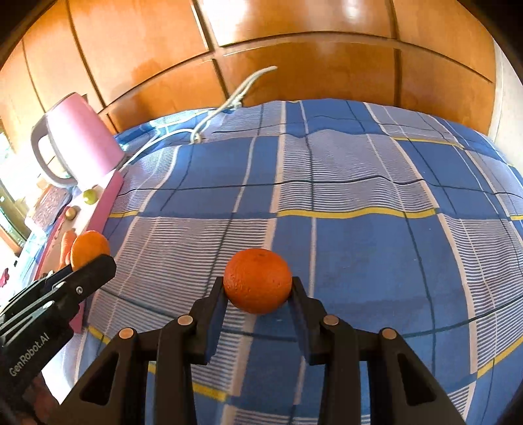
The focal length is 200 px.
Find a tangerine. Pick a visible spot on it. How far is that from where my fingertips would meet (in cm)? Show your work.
Where the fingertips would meet: pixel (259, 283), depth ≈ 12.9 cm
Tangerine: pixel (257, 276), depth ≈ 9.8 cm
Ahead = object depth − fingertip depth = 9.8 − 12.9 = -3.1 cm
Right of the fingertips ≈ -0.1 cm
Down from the fingertips ≈ -1.2 cm
Distance = √(ahead² + right² + down²) = √((-3.1)² + (-0.1)² + (-1.2)²) = 3.3 cm
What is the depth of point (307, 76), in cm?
31.7
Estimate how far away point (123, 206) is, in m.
0.256
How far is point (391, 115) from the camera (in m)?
0.268
